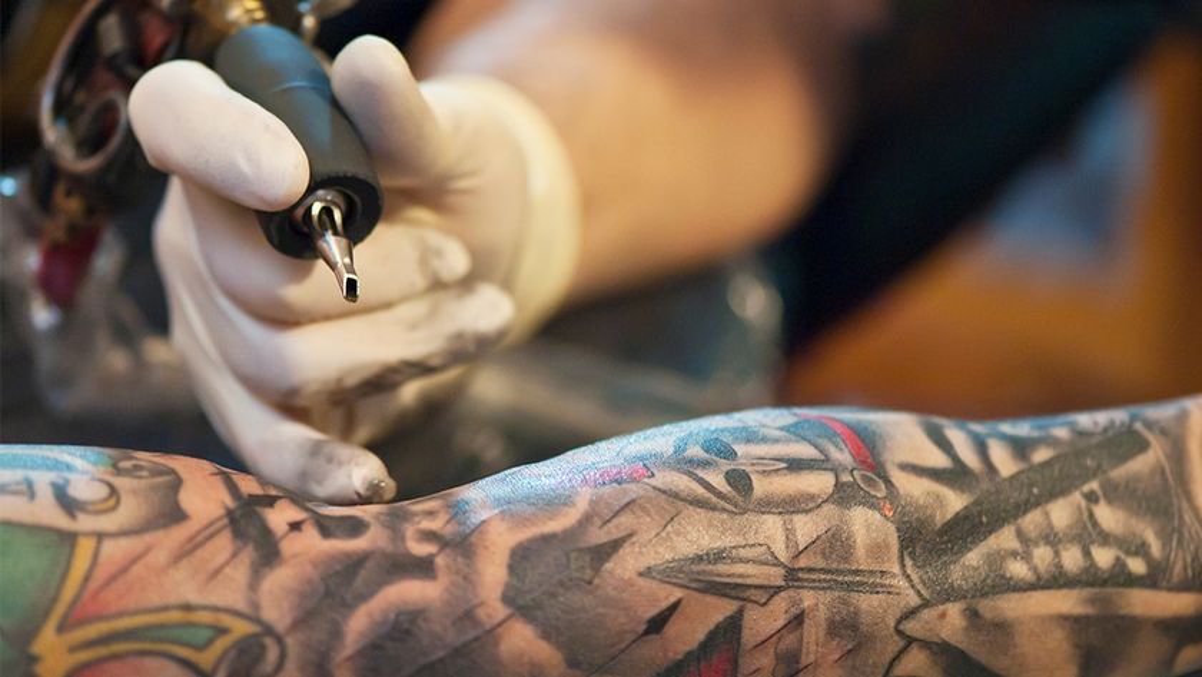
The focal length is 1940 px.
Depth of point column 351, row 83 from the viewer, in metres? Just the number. 0.456
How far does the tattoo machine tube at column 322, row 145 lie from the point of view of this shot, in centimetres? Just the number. 44.2
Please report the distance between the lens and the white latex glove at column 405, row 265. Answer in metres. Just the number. 0.502
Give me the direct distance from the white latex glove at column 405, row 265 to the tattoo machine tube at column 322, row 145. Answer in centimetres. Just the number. 6.7
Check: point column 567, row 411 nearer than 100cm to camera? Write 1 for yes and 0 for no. 1
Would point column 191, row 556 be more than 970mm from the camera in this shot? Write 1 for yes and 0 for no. 0
